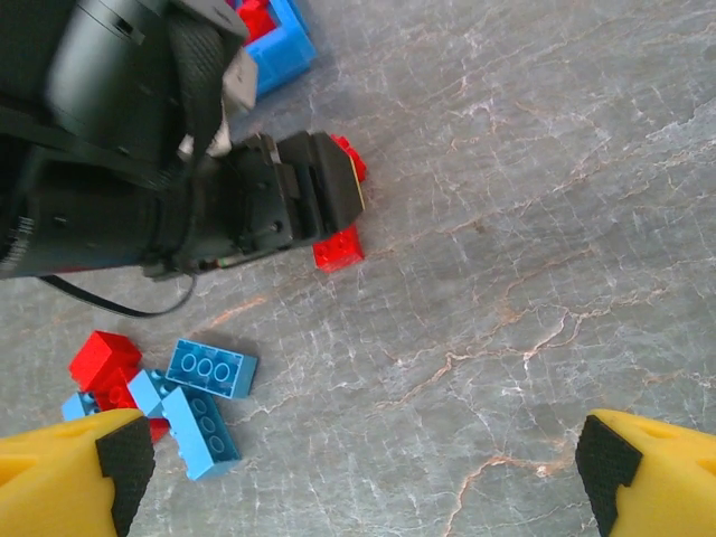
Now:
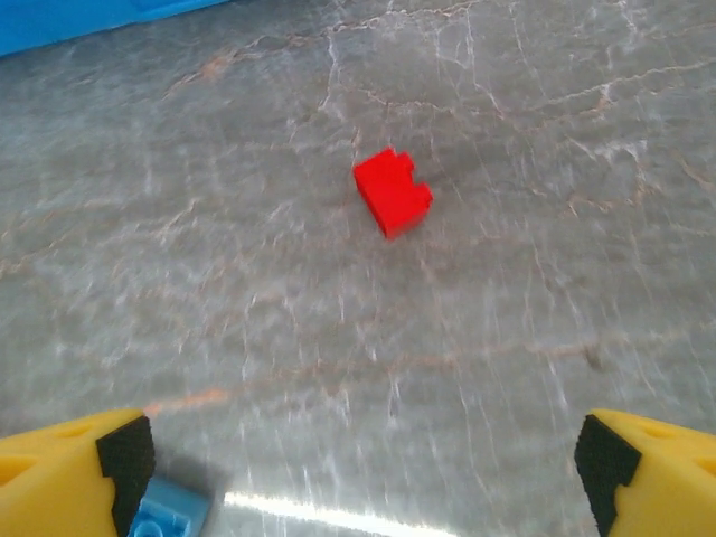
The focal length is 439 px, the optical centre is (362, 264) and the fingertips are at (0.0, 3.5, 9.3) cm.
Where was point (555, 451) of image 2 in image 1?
[464, 289]
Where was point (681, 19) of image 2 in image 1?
[502, 32]
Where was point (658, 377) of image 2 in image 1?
[524, 228]
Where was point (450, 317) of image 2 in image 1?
[388, 224]
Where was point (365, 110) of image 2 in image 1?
[331, 129]
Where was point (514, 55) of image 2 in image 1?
[409, 79]
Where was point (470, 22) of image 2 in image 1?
[383, 70]
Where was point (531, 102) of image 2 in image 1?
[422, 98]
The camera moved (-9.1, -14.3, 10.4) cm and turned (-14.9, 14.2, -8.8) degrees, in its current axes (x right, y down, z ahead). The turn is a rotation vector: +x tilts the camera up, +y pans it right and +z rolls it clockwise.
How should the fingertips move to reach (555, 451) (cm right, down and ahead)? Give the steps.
In image 1: (464, 289)
Lens distortion: small
With the camera's turn undone = (464, 289) rotated by (14.9, -14.2, 8.8) degrees = (358, 181)
Disparity in y = 181 − 451 = -270 px
Pixels from centre = 181 − 264 = -83 px
Depth = (focal length × move down − pixels from centre × move ahead) / disparity = (439 × (-14.3) − (-83) × 10.4) / (-270) = (-6277.7 − (-863.2)) / (-270) = -5414.5 / (-270) = 20.1 cm
Right of the camera = (x − centre x) × depth / focal length = (555 − 362) × 20.1 / 439 = 8.8 cm
Down from the camera = (y − centre y) × depth / focal length = (451 − 264) × 20.1 / 439 = 8.6 cm
Offset = (right, down, depth) − fingertips = (8.8, 8.6, 20.1) − (0.0, 3.5, 9.3) = (8.8, 5.1, 10.8) cm
Would closing now pinch that exact spot? no
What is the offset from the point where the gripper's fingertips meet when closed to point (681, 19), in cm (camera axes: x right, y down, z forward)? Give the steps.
In image 1: (502, 32)
Lens distortion: small
With the camera's turn undone = (502, 32) rotated by (14.9, -14.2, 8.8) degrees = (450, -98)
Disparity in x = 450 − 681 = -231 px
Pixels from centre = 450 − 362 = 88 px
Depth = (focal length × move right − pixels from centre × move ahead) / disparity = (439 × (-9.1) − 88 × 10.4) / (-231) = (-3994.9 − 915.2) / (-231) = -4910.1 / (-231) = 21.3 cm
Right of the camera ≈ 15.7 cm
Down from the camera ≈ -12.1 cm
Offset = (right, down, depth) − fingertips = (15.7, -12.1, 21.3) − (0.0, 3.5, 9.3) = (15.7, -15.6, 12.0) cm
Would closing now pinch that exact spot? no
